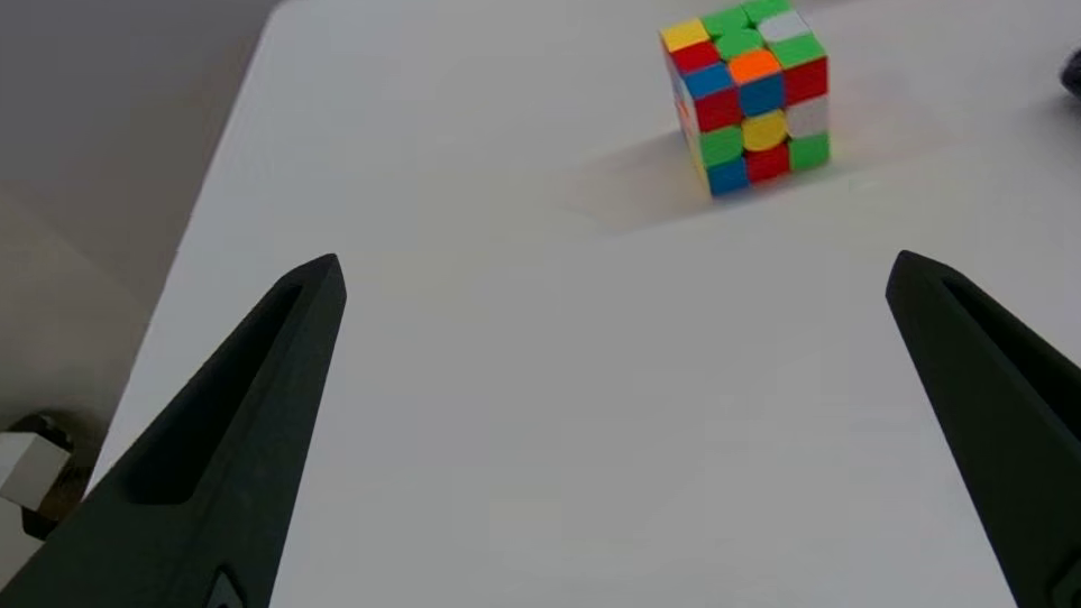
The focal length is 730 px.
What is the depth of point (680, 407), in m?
0.265
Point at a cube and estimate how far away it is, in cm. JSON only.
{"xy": [748, 62], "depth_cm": 28.5}
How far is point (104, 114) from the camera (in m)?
0.695
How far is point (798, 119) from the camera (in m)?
0.296
